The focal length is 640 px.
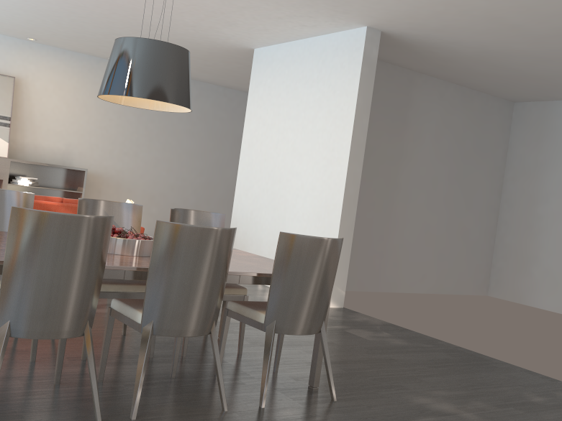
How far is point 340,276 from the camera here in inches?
283

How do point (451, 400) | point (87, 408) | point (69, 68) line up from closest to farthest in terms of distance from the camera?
point (87, 408), point (451, 400), point (69, 68)

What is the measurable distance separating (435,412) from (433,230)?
5927mm

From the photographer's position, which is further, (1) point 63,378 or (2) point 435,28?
(2) point 435,28

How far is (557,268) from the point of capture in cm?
963

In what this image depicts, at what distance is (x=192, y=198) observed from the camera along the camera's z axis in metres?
12.5

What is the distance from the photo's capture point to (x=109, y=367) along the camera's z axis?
3.82m

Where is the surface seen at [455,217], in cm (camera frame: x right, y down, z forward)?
(264, 10, 987)

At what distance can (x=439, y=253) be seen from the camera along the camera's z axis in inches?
383

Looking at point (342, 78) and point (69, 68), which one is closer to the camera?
point (342, 78)

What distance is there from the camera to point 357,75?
711 centimetres

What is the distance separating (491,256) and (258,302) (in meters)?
7.36

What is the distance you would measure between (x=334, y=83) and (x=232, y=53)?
251 centimetres

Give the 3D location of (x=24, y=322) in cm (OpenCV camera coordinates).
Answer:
(-114, 50, 278)

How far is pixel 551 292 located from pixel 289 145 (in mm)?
4678

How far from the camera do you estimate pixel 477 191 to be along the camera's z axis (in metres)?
10.1

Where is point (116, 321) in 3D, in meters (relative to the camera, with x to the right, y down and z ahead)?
(-1.30, 0.88, 5.02)

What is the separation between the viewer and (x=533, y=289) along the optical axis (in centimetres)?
990

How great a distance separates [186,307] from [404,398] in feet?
5.57

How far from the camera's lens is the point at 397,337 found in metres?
6.03

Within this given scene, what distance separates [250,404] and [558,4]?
4.42 metres

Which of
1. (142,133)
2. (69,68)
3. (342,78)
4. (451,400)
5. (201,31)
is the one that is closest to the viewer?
(451,400)

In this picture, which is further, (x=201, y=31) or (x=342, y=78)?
(x=201, y=31)
